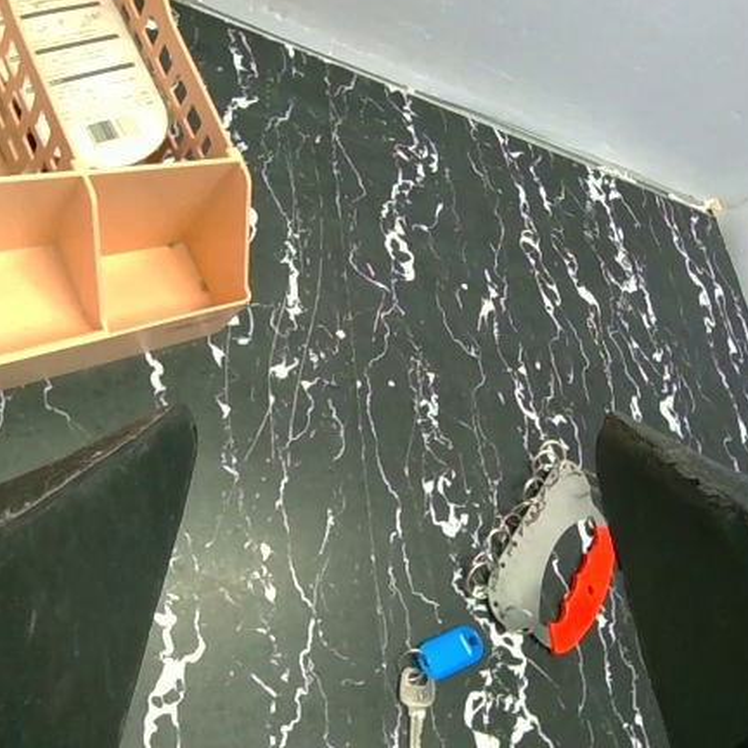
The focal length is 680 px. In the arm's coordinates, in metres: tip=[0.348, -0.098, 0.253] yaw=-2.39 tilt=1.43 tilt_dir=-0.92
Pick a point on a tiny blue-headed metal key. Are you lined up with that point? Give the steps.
Tiny blue-headed metal key: at (456, 648)
Spot straight below the gripper: (104, 585)
Error right in the image ≈ 0.206 m
Error up in the image ≈ -0.015 m
Image right, in the arm's axes = (cos(yaw), sin(yaw)) = (cos(-2.39), sin(-2.39)) = (-0.731, -0.683)
Image up, in the arm's axes = (-sin(yaw), cos(yaw)) = (0.683, -0.731)
Move = error right × image right + error up × image up = 0.206 × (-0.731, -0.683) + (-0.015) × (0.683, -0.731) = (-0.161, -0.130) m
Goal = tip + move = (0.348, -0.098) + (-0.161, -0.130) = (0.187, -0.228) m
Length of the move = √((-0.161)² + (-0.130)²) = 0.207 m
Lined up (within 0.02 m)? 0.207 ≥ 0.02, so no
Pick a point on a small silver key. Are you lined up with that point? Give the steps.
Small silver key: at (418, 688)
Spot straight below the gripper: (104, 585)
Error right in the image ≈ 0.182 m
Error up in the image ≈ -0.038 m
Image right, in the arm's axes = (cos(yaw), sin(yaw)) = (cos(-2.39), sin(-2.39)) = (-0.731, -0.683)
Image up, in the arm's axes = (-sin(yaw), cos(yaw)) = (0.683, -0.731)
Move = error right × image right + error up × image up = 0.182 × (-0.731, -0.683) + (-0.038) × (0.683, -0.731) = (-0.159, -0.097) m
Goal = tip + move = (0.348, -0.098) + (-0.159, -0.097) = (0.189, -0.195) m
Length of the move = √((-0.159)² + (-0.097)²) = 0.186 m
Lined up (within 0.02 m)? 0.186 ≥ 0.02, so no
